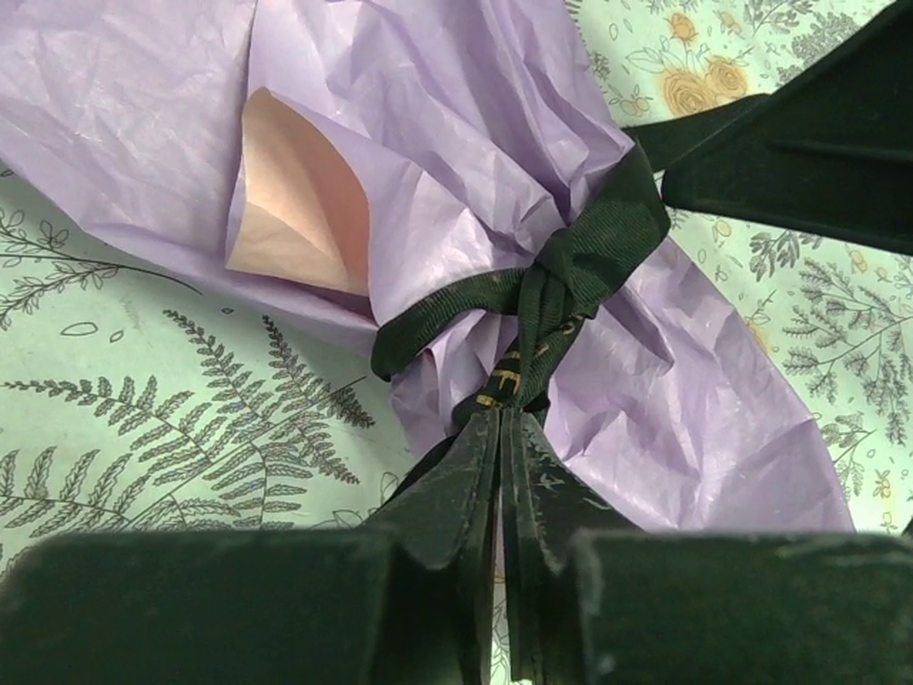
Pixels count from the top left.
So if I just push forward from here, do I pass within 2 centimeters of the purple paper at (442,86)? Reply YES or NO. NO
